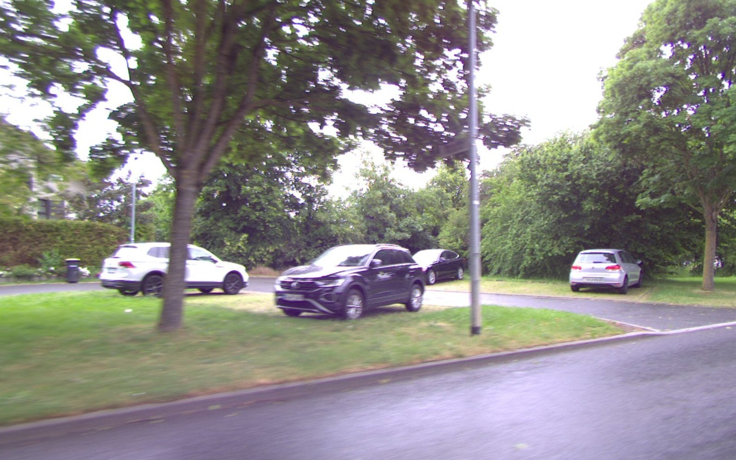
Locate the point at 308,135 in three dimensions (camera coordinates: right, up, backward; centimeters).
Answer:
(-120, 181, -912)

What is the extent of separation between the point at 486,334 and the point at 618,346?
1928 millimetres

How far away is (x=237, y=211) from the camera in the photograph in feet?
97.4

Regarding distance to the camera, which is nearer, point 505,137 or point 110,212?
point 505,137

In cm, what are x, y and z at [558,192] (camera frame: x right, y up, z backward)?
(778, 148, -1876)

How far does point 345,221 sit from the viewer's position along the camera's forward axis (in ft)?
108

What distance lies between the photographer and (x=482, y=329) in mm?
7416

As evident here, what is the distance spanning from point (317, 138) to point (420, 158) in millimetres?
2276

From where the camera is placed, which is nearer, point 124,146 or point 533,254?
point 124,146

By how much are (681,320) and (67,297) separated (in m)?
15.5

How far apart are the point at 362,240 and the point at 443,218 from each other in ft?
27.1

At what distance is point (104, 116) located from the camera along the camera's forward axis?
7425 mm

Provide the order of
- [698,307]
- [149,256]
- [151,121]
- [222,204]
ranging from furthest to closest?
[222,204] → [149,256] → [698,307] → [151,121]

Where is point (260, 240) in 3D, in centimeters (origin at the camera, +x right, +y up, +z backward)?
(-687, -67, -2887)

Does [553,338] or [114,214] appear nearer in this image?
[553,338]

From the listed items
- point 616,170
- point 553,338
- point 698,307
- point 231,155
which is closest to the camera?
point 553,338

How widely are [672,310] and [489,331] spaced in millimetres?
6437

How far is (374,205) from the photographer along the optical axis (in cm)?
3428

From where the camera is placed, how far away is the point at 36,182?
10.6 m

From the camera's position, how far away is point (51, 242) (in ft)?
72.3

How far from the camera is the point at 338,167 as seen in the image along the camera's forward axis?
36.8ft

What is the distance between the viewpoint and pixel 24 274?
68.0 ft

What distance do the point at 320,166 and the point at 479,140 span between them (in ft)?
13.7
